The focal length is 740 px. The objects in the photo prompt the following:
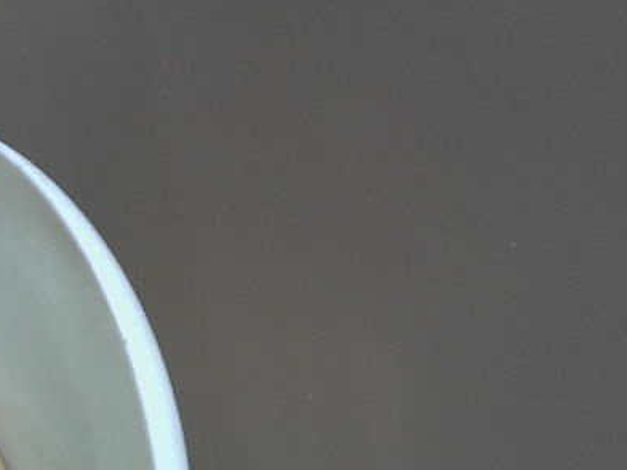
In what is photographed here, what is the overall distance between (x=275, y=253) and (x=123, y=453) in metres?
0.159

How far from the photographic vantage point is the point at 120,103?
0.348m

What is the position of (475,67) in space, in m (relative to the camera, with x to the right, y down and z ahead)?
(0.063, -0.065, 0.297)

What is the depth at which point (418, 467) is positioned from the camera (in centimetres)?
30.7

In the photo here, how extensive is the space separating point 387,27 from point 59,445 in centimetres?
20.6

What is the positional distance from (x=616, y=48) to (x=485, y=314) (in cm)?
11.0

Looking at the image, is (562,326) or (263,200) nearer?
(562,326)

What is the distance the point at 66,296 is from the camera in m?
0.183

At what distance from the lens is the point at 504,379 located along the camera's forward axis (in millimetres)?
296

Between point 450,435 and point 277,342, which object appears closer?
point 450,435

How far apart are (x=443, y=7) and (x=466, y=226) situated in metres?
0.087

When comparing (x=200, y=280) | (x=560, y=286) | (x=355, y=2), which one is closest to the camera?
(x=560, y=286)

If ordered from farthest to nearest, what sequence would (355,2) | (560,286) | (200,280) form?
(200,280), (355,2), (560,286)

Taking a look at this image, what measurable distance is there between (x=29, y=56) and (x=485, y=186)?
231mm

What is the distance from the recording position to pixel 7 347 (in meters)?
0.201

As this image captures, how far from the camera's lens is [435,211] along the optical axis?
303 mm

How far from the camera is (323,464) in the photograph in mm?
320

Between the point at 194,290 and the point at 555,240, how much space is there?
0.515 ft

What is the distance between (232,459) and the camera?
33.4 centimetres

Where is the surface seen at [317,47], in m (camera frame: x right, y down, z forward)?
(0.002, -0.080, 0.317)

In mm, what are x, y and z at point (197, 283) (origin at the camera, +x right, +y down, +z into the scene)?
(-53, 23, 338)

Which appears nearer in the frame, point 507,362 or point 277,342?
point 507,362

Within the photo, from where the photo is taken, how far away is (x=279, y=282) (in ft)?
1.066
